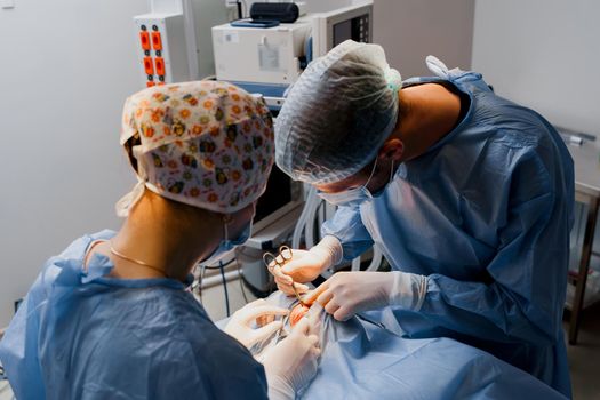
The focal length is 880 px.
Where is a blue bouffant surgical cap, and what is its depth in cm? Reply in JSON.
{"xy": [337, 114], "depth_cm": 138.6}
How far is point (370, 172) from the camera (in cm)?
148.3
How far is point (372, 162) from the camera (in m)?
1.47
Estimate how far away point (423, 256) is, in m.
1.57
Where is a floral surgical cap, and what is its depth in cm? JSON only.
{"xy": [198, 145], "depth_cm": 116.3}
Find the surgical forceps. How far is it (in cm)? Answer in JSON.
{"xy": [280, 263], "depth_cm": 174.5}
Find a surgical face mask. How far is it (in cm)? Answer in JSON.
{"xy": [356, 192], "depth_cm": 150.9}
